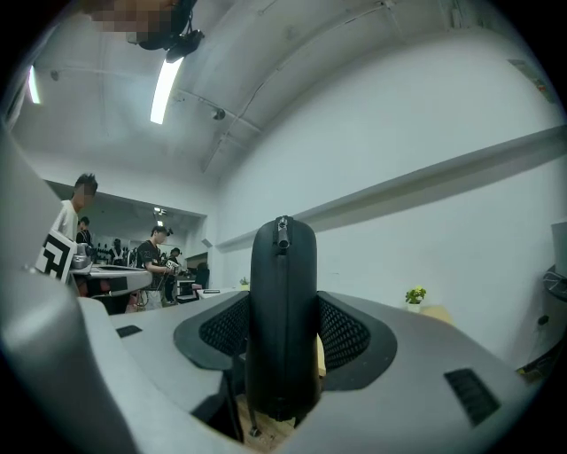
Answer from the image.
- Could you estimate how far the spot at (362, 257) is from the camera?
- Roughly 0.82 m from the viewpoint.
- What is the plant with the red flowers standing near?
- Its flowers look yellow, not red; it's near the wall
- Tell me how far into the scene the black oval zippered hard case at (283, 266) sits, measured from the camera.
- Estimated at 0.09 m.
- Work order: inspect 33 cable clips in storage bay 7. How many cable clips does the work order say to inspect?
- The work order says to inspect 33 cable clips.
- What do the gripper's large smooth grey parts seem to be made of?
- Hard plastic
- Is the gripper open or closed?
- Partly open, around an object
